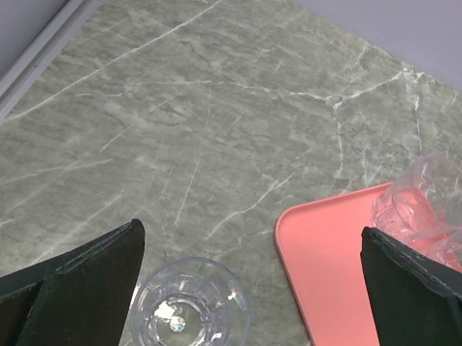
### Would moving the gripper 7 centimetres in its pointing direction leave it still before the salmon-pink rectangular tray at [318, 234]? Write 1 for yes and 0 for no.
1

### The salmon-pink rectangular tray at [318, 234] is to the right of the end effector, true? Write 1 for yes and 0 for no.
1

